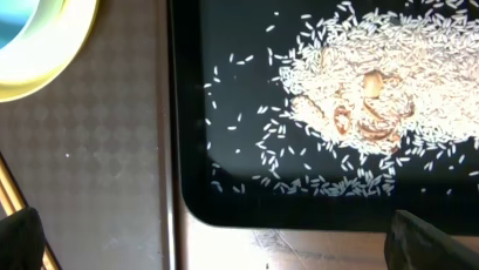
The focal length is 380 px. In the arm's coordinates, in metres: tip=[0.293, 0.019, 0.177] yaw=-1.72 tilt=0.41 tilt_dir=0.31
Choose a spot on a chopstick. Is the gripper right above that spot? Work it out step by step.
Chopstick: at (8, 195)
Where the gripper would land: (259, 136)
Error right in the picture ≈ -0.213 m
Error up in the picture ≈ -0.057 m
Picture right, in the arm's axes = (cos(yaw), sin(yaw)) = (cos(-1.72), sin(-1.72)) = (-0.149, -0.989)
Picture up, in the arm's axes = (-sin(yaw), cos(yaw)) = (0.989, -0.149)
Move = error right * picture right + error up * picture up = -0.213 * (-0.149, -0.989) + (-0.057) * (0.989, -0.149) = (-0.025, 0.219) m
New position = tip + move = (0.293, 0.019) + (-0.025, 0.219) = (0.268, 0.238) m
Distance to move = sqrt((-0.025)^2 + 0.219^2) = 0.220 m
Lined up (within 0.02 m)? 0.220 >= 0.02, so no
